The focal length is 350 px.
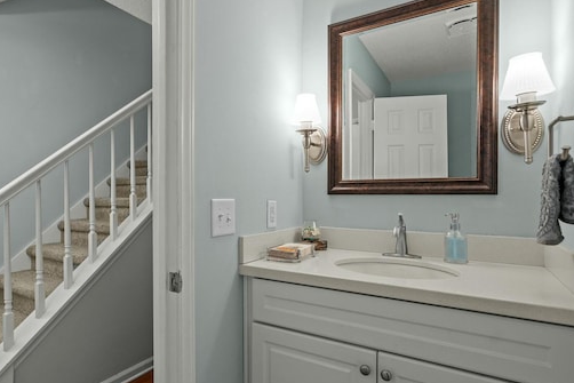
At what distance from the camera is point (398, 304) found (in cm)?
105

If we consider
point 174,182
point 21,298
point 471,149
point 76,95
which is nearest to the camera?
point 174,182

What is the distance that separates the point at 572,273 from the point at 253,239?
971 millimetres

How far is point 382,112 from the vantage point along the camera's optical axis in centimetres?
166

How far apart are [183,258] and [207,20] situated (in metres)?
0.80

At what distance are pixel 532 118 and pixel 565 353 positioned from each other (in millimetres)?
784

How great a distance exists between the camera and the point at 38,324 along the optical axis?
5.53ft

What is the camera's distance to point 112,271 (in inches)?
80.7

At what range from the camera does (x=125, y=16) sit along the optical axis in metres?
3.36

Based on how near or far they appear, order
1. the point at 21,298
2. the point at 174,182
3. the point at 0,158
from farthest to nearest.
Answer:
the point at 0,158 > the point at 21,298 > the point at 174,182

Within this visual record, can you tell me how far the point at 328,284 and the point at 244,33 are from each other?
97 cm

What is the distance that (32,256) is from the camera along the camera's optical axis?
2.59m

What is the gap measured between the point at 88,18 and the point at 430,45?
3.01 m

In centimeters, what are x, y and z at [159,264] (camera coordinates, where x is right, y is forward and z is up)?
(-41, 107, -23)

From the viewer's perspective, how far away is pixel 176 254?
42.1 inches

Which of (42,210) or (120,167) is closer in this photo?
(42,210)

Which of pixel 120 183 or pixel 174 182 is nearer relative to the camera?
pixel 174 182

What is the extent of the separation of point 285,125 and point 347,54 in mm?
478

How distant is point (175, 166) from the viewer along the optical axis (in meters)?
1.07

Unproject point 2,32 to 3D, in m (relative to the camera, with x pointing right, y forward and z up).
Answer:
(-2.15, 2.47, 1.20)

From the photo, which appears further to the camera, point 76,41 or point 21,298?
point 76,41

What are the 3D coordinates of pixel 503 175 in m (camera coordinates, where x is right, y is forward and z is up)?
(0.83, 1.43, 0.06)

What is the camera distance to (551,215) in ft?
3.17
